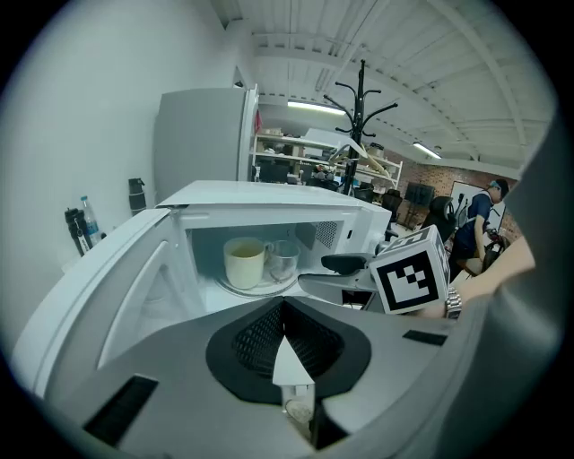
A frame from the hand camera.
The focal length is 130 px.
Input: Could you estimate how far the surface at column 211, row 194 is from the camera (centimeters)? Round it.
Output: 18
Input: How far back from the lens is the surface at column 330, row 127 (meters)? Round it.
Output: 3.06
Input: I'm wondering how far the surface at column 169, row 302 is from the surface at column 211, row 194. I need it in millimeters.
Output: 150
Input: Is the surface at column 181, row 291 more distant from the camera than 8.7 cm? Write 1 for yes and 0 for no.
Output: 1
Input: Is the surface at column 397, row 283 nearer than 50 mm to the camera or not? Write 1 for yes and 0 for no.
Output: 0
